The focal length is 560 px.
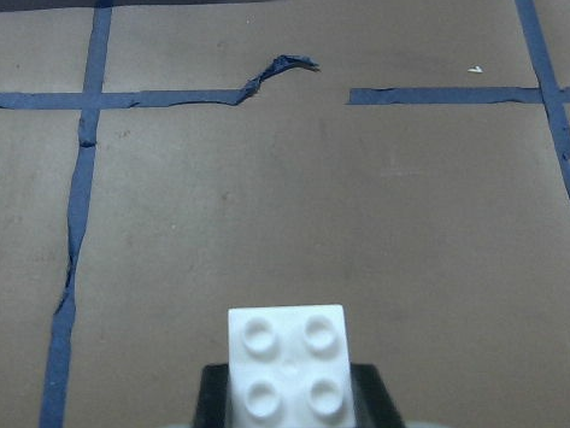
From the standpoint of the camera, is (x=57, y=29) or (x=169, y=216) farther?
(x=57, y=29)

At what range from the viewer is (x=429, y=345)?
247 mm

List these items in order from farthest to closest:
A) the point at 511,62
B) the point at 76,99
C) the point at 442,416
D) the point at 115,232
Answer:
the point at 511,62 > the point at 76,99 > the point at 115,232 > the point at 442,416

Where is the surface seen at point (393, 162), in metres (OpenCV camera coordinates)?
(0.053, -0.026, 0.280)

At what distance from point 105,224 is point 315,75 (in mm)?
134

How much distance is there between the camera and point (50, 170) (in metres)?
0.27

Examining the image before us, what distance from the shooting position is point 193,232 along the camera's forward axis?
26.1 centimetres

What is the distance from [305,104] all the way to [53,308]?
15.7cm

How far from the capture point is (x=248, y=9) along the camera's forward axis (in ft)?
1.03

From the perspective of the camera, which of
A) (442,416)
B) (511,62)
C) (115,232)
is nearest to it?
(442,416)

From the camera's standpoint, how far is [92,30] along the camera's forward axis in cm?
30.3

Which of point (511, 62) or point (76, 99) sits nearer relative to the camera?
point (76, 99)

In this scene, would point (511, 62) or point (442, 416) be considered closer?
point (442, 416)

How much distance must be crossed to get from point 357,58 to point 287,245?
0.373 ft

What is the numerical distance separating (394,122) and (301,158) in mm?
52

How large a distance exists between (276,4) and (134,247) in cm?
16.1

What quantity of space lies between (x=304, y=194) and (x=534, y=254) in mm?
108

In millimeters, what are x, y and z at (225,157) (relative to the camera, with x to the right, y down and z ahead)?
(-29, -28, 277)

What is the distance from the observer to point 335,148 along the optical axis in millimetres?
282

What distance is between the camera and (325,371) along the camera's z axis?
14.7cm

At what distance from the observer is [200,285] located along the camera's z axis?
252mm

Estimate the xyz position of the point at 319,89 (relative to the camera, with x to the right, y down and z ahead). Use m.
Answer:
(0.018, -0.065, 0.295)

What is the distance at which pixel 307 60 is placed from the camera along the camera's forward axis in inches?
11.71
